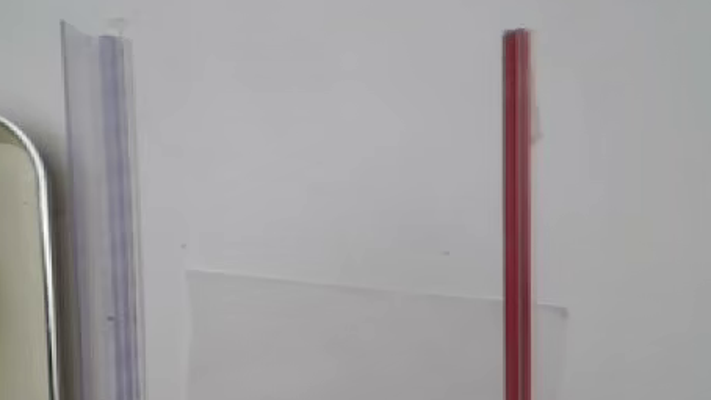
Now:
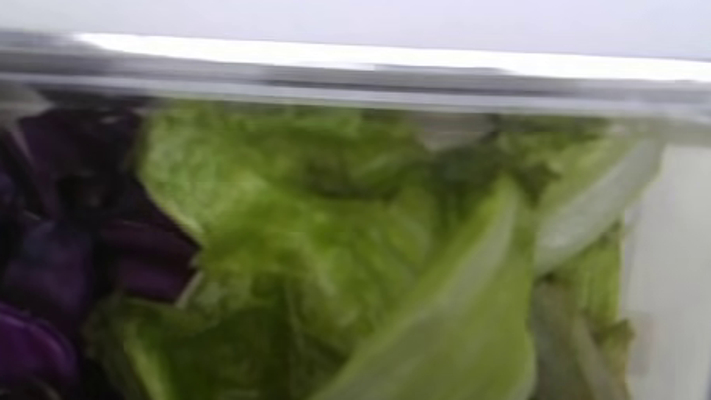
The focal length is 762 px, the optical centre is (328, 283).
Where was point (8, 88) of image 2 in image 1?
out of view
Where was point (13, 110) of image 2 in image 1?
out of view
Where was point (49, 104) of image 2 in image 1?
out of view
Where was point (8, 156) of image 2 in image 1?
out of view
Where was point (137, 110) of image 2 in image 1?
out of view
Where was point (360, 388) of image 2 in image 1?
out of view
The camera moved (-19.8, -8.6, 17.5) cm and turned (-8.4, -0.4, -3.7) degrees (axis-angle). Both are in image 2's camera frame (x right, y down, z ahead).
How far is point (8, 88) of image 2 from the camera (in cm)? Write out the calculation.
Same point in image 1: out of view, so can't triangulate
Depth ≈ 13.5 cm
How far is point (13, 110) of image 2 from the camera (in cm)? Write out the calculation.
Same point in image 1: out of view, so can't triangulate
Depth ≈ 13.6 cm
